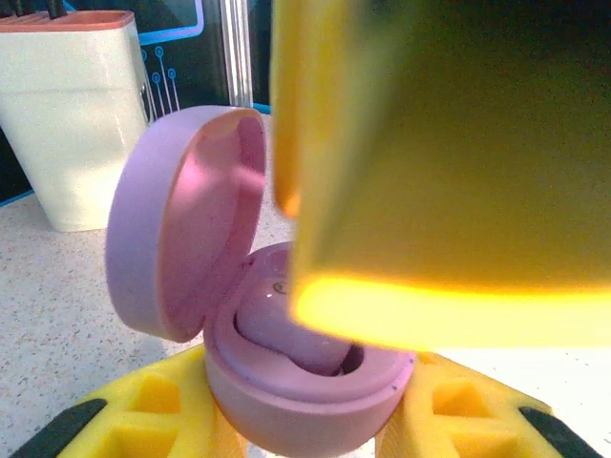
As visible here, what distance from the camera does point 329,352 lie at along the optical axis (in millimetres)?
60

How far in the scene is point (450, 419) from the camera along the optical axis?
0.187 ft

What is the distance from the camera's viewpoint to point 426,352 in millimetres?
77

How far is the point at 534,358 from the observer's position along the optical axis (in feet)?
0.909

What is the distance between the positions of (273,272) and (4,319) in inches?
13.01

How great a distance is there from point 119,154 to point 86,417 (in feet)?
1.199

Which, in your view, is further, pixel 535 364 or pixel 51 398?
pixel 535 364

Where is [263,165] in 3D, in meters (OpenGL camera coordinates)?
(-0.011, 0.016, -0.095)

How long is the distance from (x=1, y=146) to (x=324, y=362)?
0.586 metres

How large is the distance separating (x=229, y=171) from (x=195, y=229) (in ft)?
0.064

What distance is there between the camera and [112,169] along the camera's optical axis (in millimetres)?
377

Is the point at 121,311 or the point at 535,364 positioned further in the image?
the point at 535,364

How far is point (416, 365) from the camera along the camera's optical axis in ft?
0.236

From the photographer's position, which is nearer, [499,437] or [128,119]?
[499,437]

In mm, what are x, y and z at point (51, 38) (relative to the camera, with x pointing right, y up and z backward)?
(-207, 155, -299)

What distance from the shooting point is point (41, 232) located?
407 mm

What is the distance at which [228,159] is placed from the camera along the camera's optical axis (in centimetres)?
8.7

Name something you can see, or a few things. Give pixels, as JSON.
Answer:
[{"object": "open lilac charging case", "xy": [171, 229]}]
